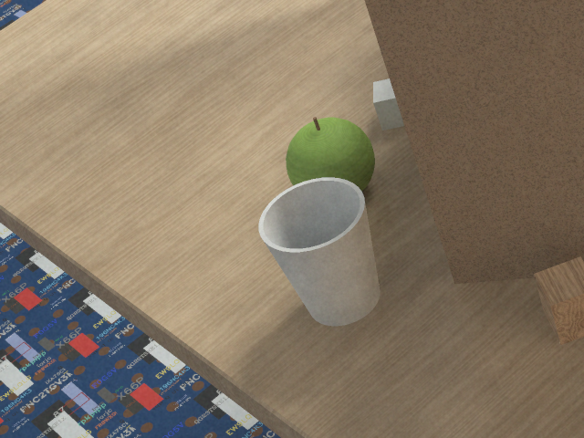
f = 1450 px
How far does the cup at column 329, row 266 lie from the point of view of this shot?

It's about 883 millimeters away.

camera to the surface at column 376, row 90 distance pls

It's roughly 1063 millimeters from the lens.

How far is the cup at column 329, row 266 to the surface at column 181, row 128?

About 308 millimeters.

What's the z-distance of the surface at column 254, row 251 from the camera?

Approximately 1008 millimeters.

Length of the straight line joining the surface at column 534, row 209 and the surface at column 254, row 251?

Estimated: 224 millimeters.

How far away does the surface at column 181, row 128 sit from the point where this was shot?

That's 1151 millimeters.

Which one's further back, the surface at column 312, row 88 or the surface at column 495, row 184?

The surface at column 312, row 88 is further.

